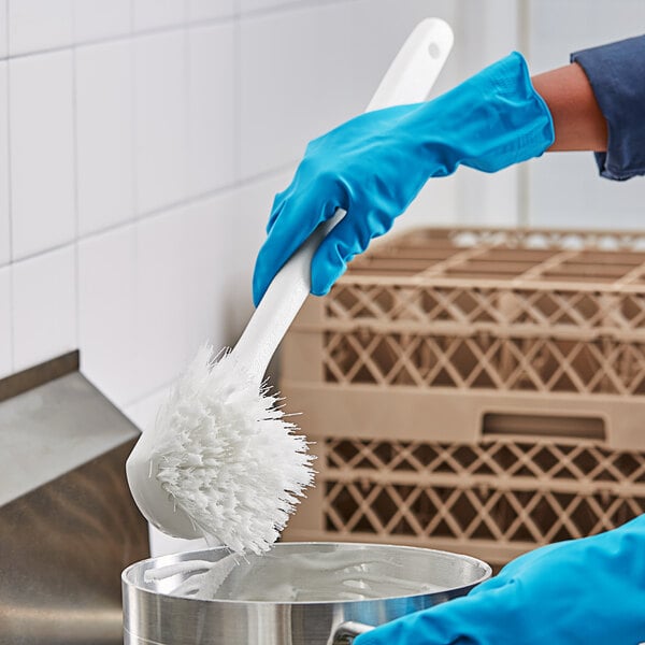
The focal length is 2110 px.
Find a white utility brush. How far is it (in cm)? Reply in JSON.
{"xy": [229, 397], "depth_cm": 144.4}
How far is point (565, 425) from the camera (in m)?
2.166
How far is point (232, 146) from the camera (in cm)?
221.0
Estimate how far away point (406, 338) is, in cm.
217.9
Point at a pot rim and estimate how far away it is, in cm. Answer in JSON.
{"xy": [312, 602], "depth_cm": 136.8}
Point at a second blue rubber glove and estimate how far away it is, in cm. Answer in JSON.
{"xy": [399, 165], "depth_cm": 164.5}
